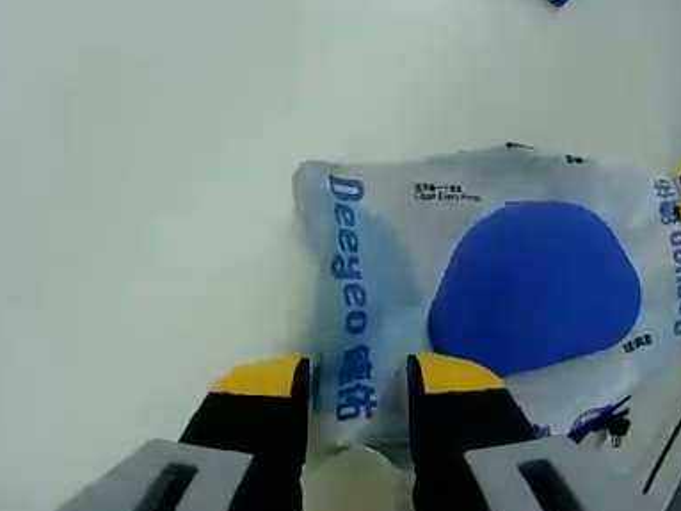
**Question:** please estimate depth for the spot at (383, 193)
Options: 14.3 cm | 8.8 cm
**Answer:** 14.3 cm

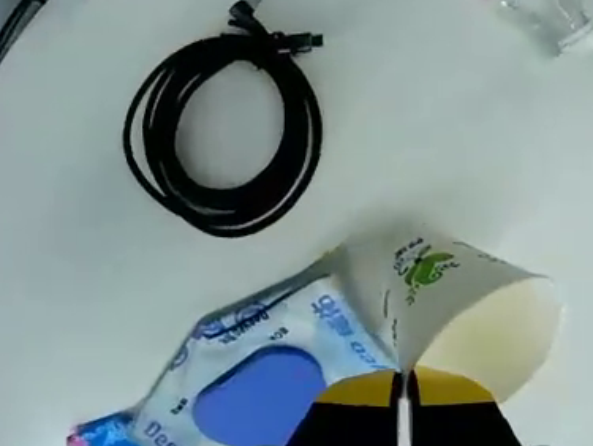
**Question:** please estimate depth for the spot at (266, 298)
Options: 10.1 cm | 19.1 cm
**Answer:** 19.1 cm

